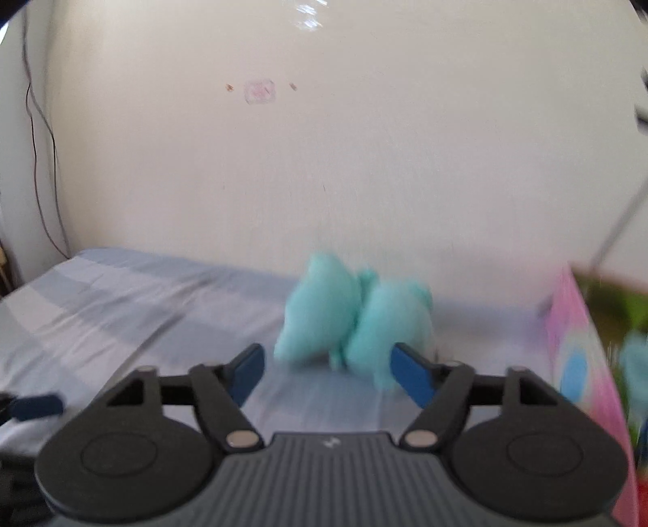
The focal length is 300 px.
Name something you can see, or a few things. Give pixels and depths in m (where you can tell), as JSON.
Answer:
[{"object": "pink tin box", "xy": [579, 365]}, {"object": "teal plush toy", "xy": [350, 323]}, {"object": "striped bed sheet", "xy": [122, 308], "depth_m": 0.248}]

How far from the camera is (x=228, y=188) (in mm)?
318

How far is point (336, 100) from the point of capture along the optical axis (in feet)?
0.80

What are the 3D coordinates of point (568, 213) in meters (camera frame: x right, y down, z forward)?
(0.230, -0.066, 0.221)

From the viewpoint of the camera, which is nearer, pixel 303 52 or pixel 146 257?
pixel 303 52

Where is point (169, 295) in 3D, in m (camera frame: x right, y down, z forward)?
(-0.164, 0.014, 0.275)

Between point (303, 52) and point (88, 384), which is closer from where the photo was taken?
point (88, 384)

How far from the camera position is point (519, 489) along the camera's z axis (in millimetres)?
36

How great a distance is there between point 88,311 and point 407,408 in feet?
1.03

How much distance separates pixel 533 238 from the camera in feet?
0.81

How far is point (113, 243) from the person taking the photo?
1.406 ft

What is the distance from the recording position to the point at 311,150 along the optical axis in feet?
0.90

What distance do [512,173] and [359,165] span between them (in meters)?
0.14

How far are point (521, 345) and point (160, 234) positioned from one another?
1.505ft

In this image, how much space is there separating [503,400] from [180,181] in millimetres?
390

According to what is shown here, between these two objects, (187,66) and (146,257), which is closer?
(187,66)

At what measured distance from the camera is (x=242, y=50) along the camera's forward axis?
0.770 feet

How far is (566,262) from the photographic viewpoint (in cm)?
24.2
